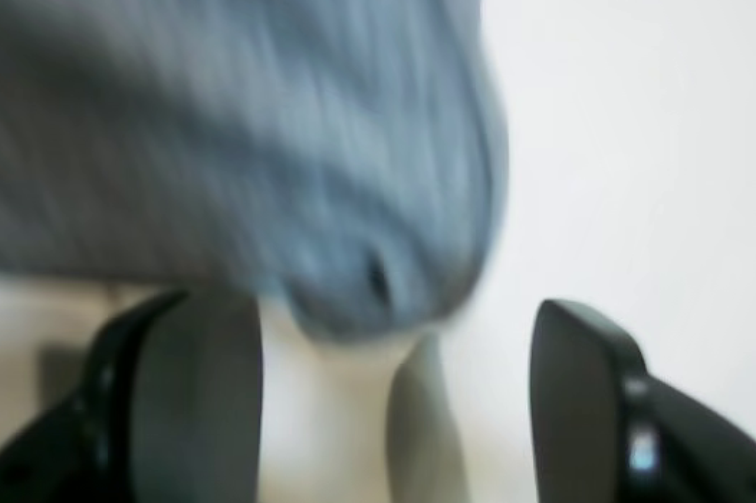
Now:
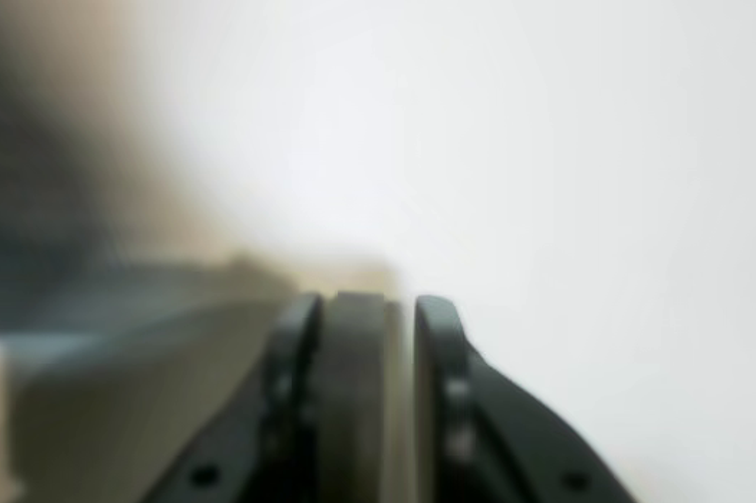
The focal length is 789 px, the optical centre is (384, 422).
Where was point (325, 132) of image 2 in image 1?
[702, 222]
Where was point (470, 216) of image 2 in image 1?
out of view
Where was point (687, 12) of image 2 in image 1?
out of view
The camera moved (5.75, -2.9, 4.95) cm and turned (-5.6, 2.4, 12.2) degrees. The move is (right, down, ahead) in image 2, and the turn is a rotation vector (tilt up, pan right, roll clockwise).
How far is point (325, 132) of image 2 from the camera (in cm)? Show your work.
Match in image 1: (702, 222)
Lens distortion: small
Corrected for the turn = (702, 222) rotated by (5.6, -2.4, -12.2) degrees = (616, 80)
Parallax in x = 616 - 325 = 291 px
Pixels from centre = 616 - 384 = 232 px
Depth = (focal length × move right - pixels from centre × move ahead) / parallax = (789 × 5.75 - 232 × 4.95) / 291 = (4536.75 - 1148.4) / 291 = 3388.35 / 291 = 11.6 cm
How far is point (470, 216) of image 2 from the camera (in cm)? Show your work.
Match in image 1: out of view, so can't triangulate
Estimated depth ≈ 13.0 cm
